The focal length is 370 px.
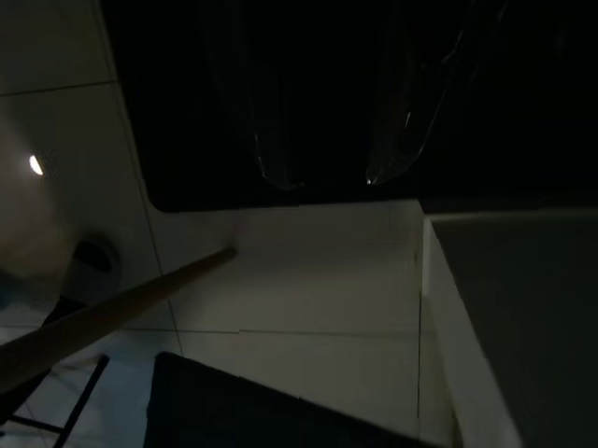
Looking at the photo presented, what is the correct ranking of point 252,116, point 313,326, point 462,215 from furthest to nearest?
point 313,326 > point 462,215 > point 252,116

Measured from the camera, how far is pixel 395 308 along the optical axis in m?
0.745

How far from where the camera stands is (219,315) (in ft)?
2.755

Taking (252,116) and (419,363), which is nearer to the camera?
(252,116)

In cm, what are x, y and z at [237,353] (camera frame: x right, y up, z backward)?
(-14.2, -28.1, -86.2)

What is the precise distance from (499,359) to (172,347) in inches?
29.73

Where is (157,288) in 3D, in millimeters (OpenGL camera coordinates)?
(-188, -76, -494)

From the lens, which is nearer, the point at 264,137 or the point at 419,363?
the point at 264,137

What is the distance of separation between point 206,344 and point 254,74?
877 millimetres

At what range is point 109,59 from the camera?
673mm

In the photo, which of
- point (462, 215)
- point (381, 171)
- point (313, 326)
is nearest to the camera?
point (381, 171)

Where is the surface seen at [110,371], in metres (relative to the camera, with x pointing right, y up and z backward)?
(-0.474, -0.354, -0.936)

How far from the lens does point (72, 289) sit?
0.813m

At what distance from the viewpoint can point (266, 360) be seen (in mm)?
855

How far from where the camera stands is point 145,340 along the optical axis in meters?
0.887

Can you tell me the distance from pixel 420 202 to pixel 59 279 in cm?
83.8

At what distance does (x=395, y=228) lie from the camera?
667mm

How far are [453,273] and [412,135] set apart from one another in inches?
16.25

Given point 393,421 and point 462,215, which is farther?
point 393,421

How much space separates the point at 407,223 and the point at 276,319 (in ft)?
1.169

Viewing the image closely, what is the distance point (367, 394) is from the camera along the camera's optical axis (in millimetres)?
837

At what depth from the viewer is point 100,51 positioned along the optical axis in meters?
0.670
